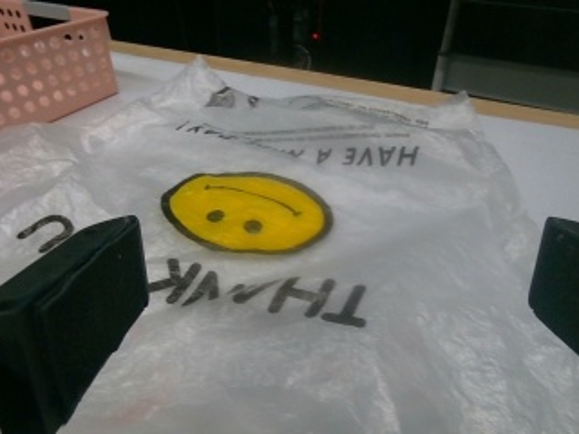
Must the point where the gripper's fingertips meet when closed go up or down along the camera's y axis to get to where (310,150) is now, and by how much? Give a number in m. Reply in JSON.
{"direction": "up", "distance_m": 0.060}

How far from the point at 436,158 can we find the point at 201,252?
0.550ft

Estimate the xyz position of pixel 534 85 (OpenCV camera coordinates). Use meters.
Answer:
(0.909, -0.487, 1.413)

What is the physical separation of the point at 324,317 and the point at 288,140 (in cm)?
17.7

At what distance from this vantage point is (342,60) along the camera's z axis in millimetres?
1927

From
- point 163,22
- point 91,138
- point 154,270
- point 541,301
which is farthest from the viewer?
point 163,22

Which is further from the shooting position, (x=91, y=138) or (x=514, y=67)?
(x=514, y=67)

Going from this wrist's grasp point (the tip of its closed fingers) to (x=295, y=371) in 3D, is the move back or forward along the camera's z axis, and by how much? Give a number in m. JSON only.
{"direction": "forward", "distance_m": 0.063}

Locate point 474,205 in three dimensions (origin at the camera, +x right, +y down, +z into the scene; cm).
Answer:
(11.9, -0.8, 24.7)

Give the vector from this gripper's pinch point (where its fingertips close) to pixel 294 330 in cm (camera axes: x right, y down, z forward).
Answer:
(-1.1, 4.8, 7.9)

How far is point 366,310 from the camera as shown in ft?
0.650

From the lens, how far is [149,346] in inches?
7.44

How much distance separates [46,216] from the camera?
0.898ft

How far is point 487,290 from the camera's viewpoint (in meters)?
0.202

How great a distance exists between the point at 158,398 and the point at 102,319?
0.380 ft

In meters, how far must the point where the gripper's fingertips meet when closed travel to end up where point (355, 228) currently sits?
0.137

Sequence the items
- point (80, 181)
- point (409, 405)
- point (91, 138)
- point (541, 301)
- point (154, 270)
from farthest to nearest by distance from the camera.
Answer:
point (91, 138) > point (80, 181) > point (154, 270) > point (409, 405) > point (541, 301)

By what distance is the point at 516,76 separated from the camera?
1428 mm

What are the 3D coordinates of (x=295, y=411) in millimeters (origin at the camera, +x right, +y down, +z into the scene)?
(3, 80, 161)

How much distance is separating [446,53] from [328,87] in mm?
1253

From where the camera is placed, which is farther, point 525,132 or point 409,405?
point 525,132

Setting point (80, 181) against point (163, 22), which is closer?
point (80, 181)

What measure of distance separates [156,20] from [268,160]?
1.308 metres

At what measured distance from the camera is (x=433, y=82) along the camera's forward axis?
61.50 inches

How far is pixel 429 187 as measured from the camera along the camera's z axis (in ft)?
0.865

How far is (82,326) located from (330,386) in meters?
0.127

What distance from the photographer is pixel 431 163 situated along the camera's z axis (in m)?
0.267
